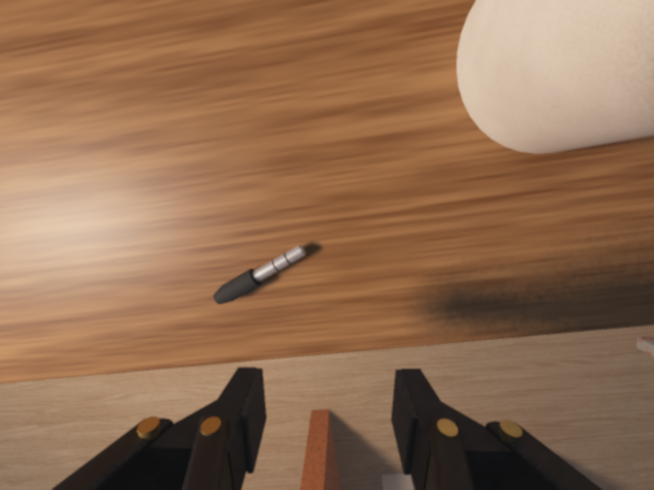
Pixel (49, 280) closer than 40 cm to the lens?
yes
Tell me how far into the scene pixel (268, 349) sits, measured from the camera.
16.2 cm
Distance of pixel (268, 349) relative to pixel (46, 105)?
17.1 cm
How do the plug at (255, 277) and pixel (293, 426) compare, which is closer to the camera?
the plug at (255, 277)
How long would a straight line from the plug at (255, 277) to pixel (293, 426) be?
136.0 cm
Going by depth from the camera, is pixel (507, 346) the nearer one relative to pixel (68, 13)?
no
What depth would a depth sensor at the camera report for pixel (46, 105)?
14.2 cm
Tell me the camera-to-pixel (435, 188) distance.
13.9 cm
